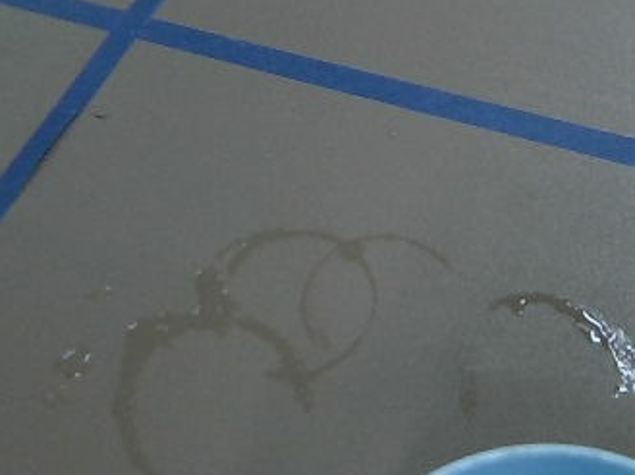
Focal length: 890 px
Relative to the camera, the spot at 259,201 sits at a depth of 0.266 meters.
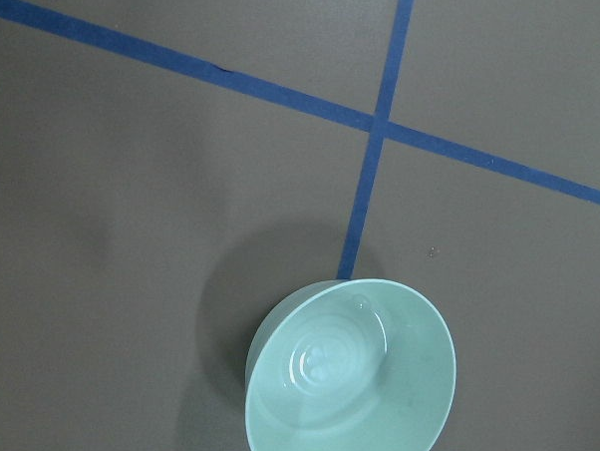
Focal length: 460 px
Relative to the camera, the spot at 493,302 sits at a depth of 0.316 meters.
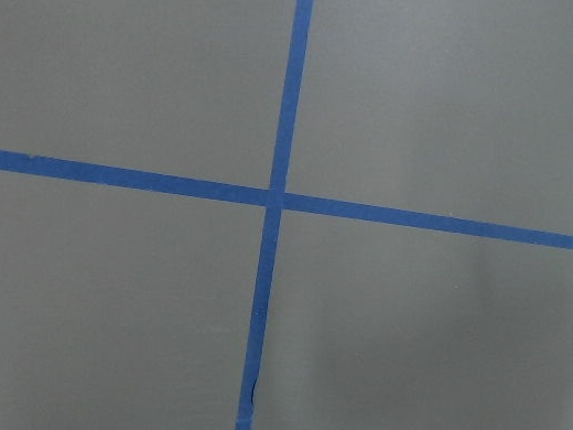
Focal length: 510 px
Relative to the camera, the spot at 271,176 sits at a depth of 0.307 meters.
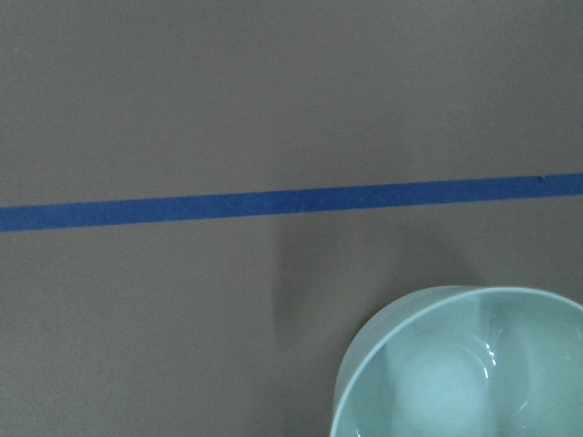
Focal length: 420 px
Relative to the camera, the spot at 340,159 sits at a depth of 0.186 meters.
